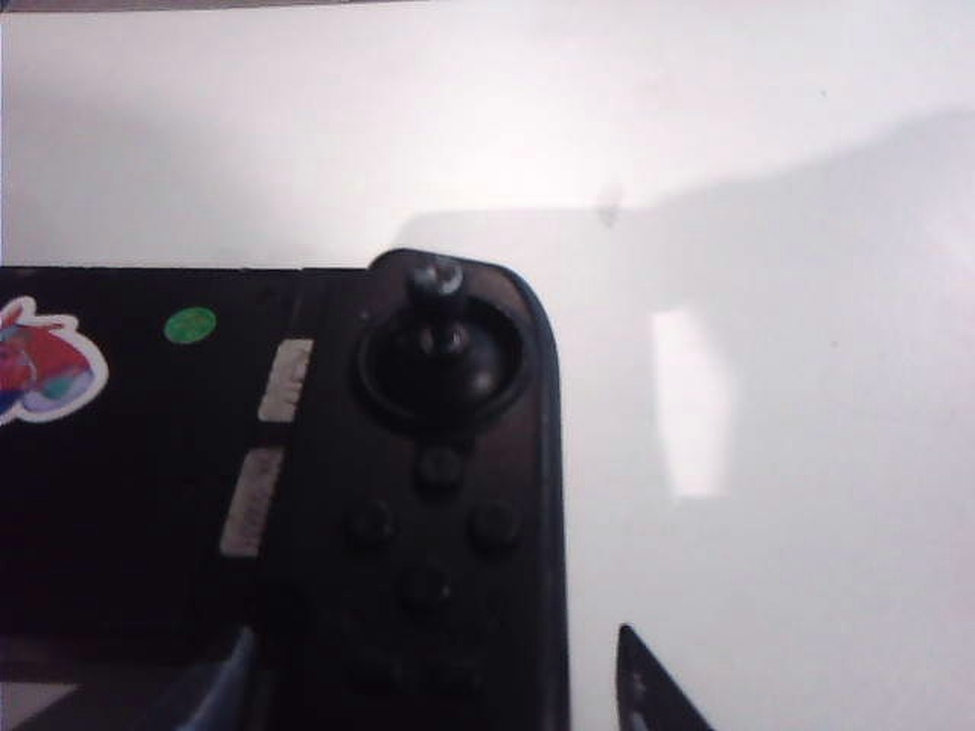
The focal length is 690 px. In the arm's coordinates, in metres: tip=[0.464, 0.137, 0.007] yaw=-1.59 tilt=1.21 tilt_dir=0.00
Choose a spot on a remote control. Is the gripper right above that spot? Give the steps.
Remote control: at (310, 457)
Spot straight below the gripper: (431, 632)
Offset right in the image ~ -0.019 m
Offset up in the image ~ 0.024 m
Image right, in the arm's axes = (cos(yaw), sin(yaw)) = (cos(-1.59), sin(-1.59)) = (-0.019, -1.000)
Image up, in the arm's axes = (-sin(yaw), cos(yaw)) = (1.000, -0.019)
Move = offset right * image right + offset up * image up = -0.019 * (-0.019, -1.000) + 0.024 * (1.000, -0.019) = (0.024, 0.019) m
Goal = tip + move = (0.464, 0.137) + (0.024, 0.019) = (0.488, 0.156) m
Length of the move = sqrt(0.024**2 + 0.019**2) = 0.031 m
Lined up (within 0.02 m)? 0.031 >= 0.02, so no
